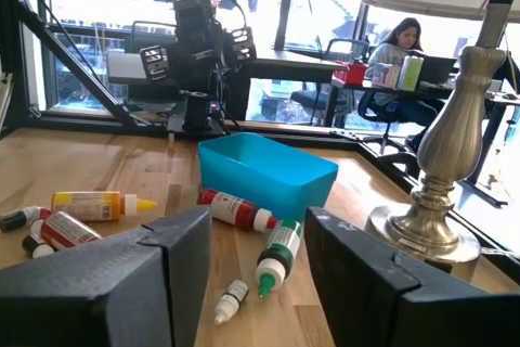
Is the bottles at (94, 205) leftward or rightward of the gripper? left
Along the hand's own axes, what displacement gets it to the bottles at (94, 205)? left: 6.8 inches, down: 5.6 inches, forward: 10.9 inches
